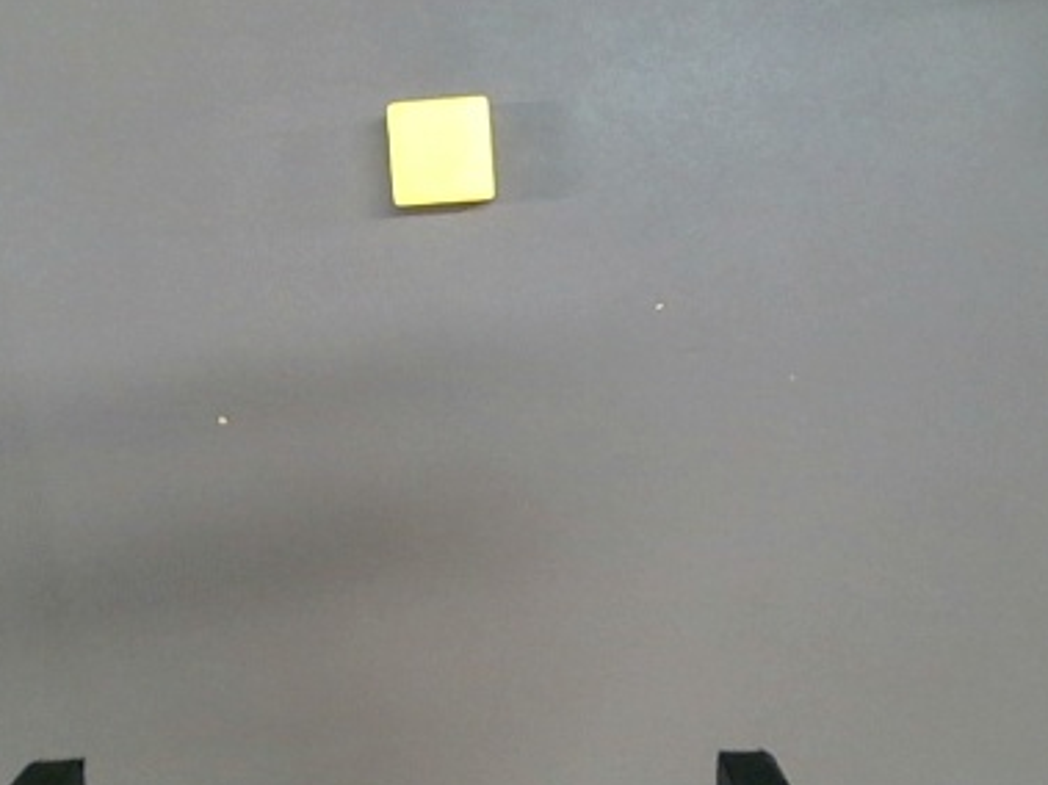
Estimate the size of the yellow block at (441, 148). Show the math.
Physical span ≈ 4.9 cm
Endpoints: (438, 101), (445, 203)
Span in pixels = sqrt((445 - 438)^2 + (203 - 101)^2) = 102 px
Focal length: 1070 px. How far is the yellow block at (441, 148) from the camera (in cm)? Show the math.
Depth = focal length * physical span / span in pixels = 1070 * 4.9 / 102 = 51.4 cm
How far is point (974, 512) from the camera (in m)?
0.588
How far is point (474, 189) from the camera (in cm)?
52.7
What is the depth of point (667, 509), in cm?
59.4
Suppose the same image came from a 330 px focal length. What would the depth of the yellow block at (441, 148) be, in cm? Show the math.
Depth = focal length * physical span / span in pixels = 330 * 4.9 / 102 = 15.9 cm
